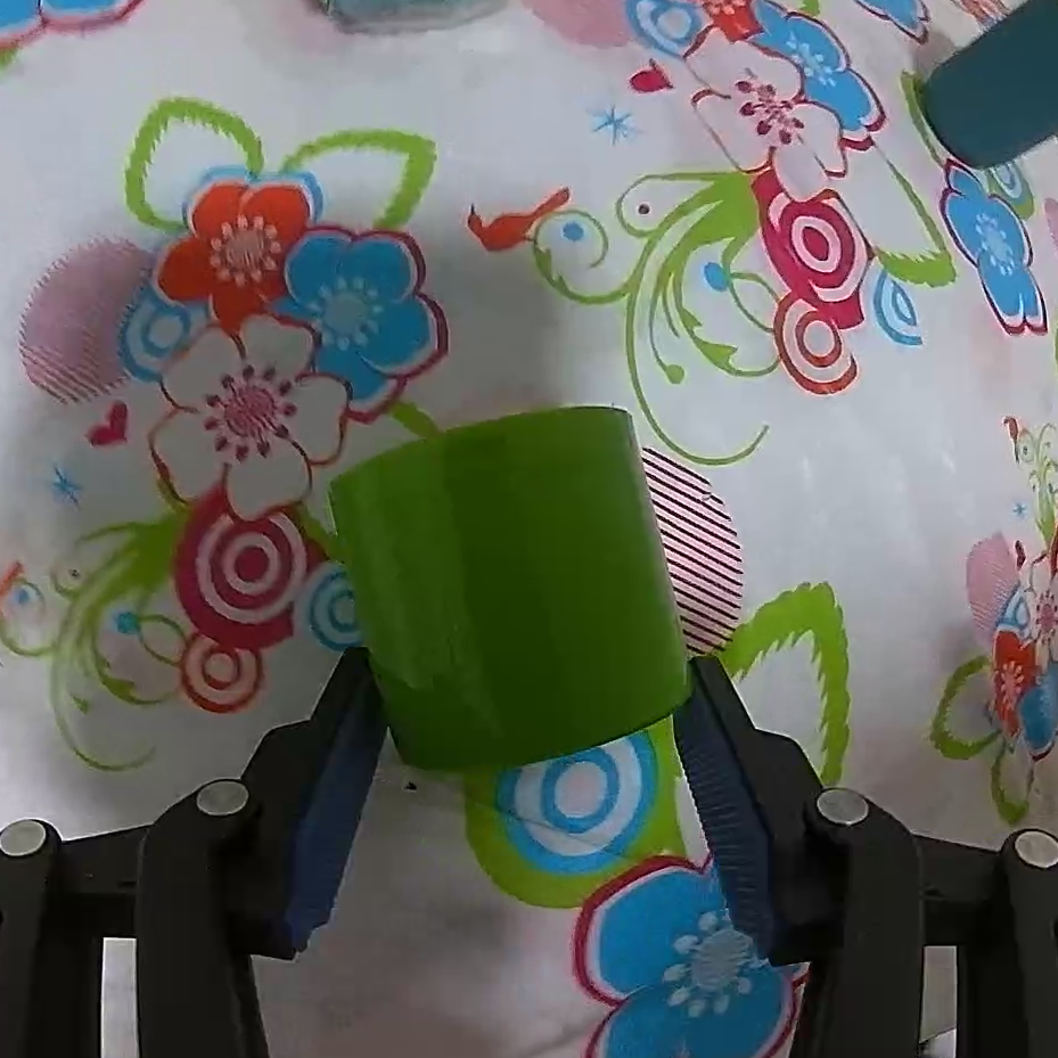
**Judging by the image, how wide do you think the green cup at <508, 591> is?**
4.6 centimeters

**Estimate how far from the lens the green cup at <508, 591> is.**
9.1 centimeters

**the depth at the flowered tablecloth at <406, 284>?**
15.2 centimeters

